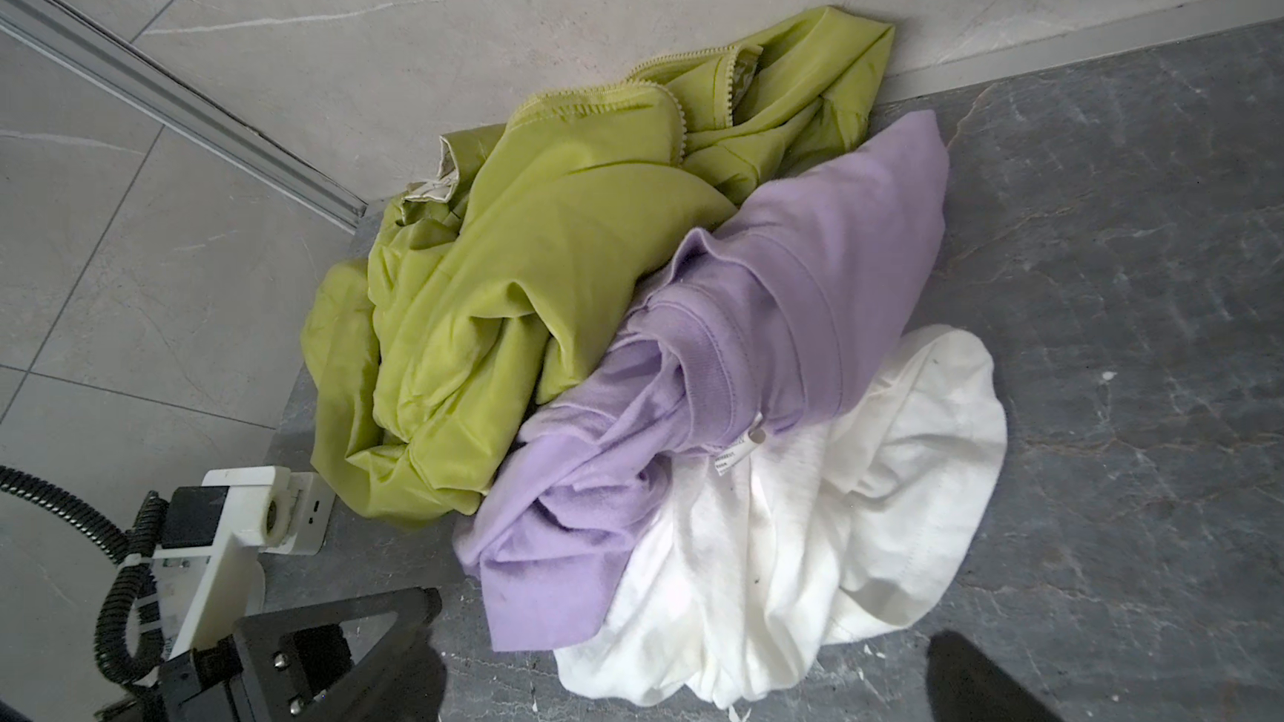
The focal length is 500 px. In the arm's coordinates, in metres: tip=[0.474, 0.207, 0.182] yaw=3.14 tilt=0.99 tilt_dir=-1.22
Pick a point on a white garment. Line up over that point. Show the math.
White garment: pixel (788, 556)
Going straight down, the gripper lands at: (844, 627)
Error right in the picture ≈ -0.012 m
Error up in the picture ≈ 0.026 m
Picture right, in the arm's axes = (cos(yaw), sin(yaw)) = (cos(3.14), sin(3.14)) = (-1.000, 0.002)
Picture up, in the arm's axes = (-sin(yaw), cos(yaw)) = (-0.002, -1.000)
Move = error right * picture right + error up * picture up = -0.012 * (-1.000, 0.002) + 0.026 * (-0.002, -1.000) = (0.012, -0.026) m
New position = tip + move = (0.474, 0.207) + (0.012, -0.026) = (0.486, 0.181) m
Length of the move = sqrt(0.012^2 + (-0.026)^2) = 0.029 m
Lined up before moving (within 0.02 m)? 0.029 >= 0.02, so no
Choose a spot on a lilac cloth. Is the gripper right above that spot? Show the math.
Lilac cloth: pixel (768, 320)
Going straight down, the gripper lands at: (844, 627)
Error right in the picture ≈ 0.003 m
Error up in the picture ≈ 0.101 m
Picture right, in the arm's axes = (cos(yaw), sin(yaw)) = (cos(3.14), sin(3.14)) = (-1.000, 0.002)
Picture up, in the arm's axes = (-sin(yaw), cos(yaw)) = (-0.002, -1.000)
Move = error right * picture right + error up * picture up = 0.003 * (-1.000, 0.002) + 0.101 * (-0.002, -1.000) = (-0.003, -0.101) m
New position = tip + move = (0.474, 0.207) + (-0.003, -0.101) = (0.471, 0.106) m
Length of the move = sqrt((-0.003)^2 + (-0.101)^2) = 0.101 m
Lined up (within 0.02 m)? 0.101 >= 0.02, so no
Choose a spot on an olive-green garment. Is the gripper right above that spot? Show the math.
Olive-green garment: pixel (452, 330)
Going straight down, the gripper lands at: (844, 627)
Error right in the picture ≈ -0.121 m
Error up in the picture ≈ 0.108 m
Picture right, in the arm's axes = (cos(yaw), sin(yaw)) = (cos(3.14), sin(3.14)) = (-1.000, 0.002)
Picture up, in the arm's axes = (-sin(yaw), cos(yaw)) = (-0.002, -1.000)
Move = error right * picture right + error up * picture up = -0.121 * (-1.000, 0.002) + 0.108 * (-0.002, -1.000) = (0.121, -0.108) m
New position = tip + move = (0.474, 0.207) + (0.121, -0.108) = (0.595, 0.099) m
Length of the move = sqrt(0.121^2 + (-0.108)^2) = 0.162 m
Lined up (within 0.02 m)? 0.162 >= 0.02, so no
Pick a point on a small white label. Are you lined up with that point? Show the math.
Small white label: pixel (754, 435)
Going straight down, the gripper lands at: (844, 627)
Error right in the picture ≈ -0.009 m
Error up in the picture ≈ 0.063 m
Picture right, in the arm's axes = (cos(yaw), sin(yaw)) = (cos(3.14), sin(3.14)) = (-1.000, 0.002)
Picture up, in the arm's axes = (-sin(yaw), cos(yaw)) = (-0.002, -1.000)
Move = error right * picture right + error up * picture up = -0.009 * (-1.000, 0.002) + 0.063 * (-0.002, -1.000) = (0.009, -0.063) m
New position = tip + move = (0.474, 0.207) + (0.009, -0.063) = (0.483, 0.144) m
Length of the move = sqrt(0.009^2 + (-0.063)^2) = 0.064 m
Lined up (within 0.02 m)? 0.064 >= 0.02, so no
